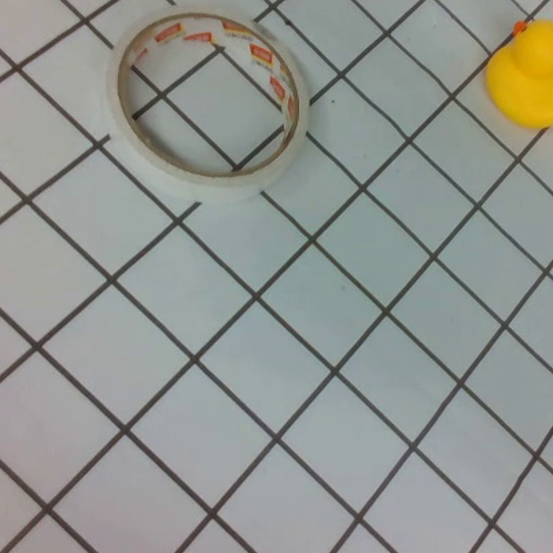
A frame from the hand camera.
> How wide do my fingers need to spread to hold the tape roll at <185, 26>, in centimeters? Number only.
9.1
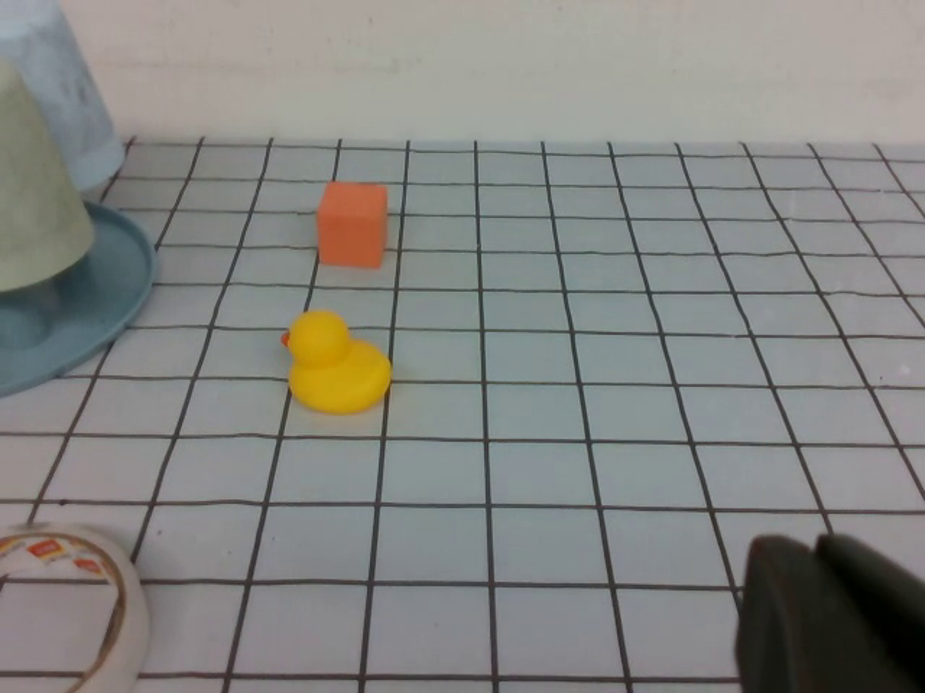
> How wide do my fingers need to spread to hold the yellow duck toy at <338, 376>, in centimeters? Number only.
5.3
